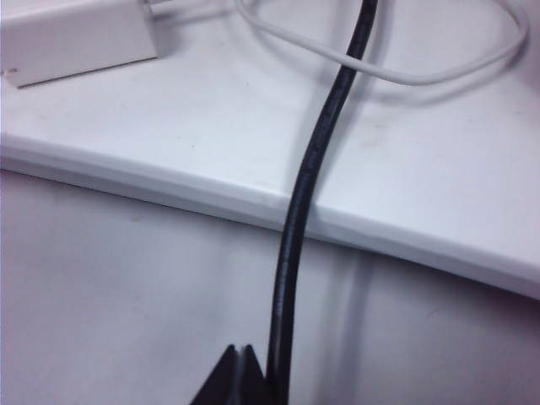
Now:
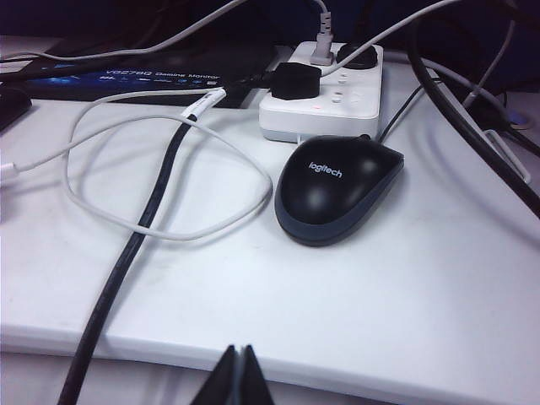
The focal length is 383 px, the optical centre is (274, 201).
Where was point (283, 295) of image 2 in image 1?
out of view
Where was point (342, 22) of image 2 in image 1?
out of view
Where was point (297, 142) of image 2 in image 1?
out of view
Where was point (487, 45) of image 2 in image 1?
out of view
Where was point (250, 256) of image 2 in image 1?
[510, 124]
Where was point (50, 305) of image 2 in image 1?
[239, 158]
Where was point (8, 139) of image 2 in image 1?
out of view
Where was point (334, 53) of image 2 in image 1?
out of view
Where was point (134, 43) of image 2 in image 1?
out of view
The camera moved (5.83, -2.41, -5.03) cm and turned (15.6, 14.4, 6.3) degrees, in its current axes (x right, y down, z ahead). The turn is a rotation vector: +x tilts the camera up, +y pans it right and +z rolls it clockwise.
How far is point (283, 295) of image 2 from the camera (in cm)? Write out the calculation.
In image 1: out of view, so can't triangulate
Depth ≈ 18.7 cm
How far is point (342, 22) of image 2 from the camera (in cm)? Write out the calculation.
In image 1: out of view, so can't triangulate
Depth ≈ 49.7 cm
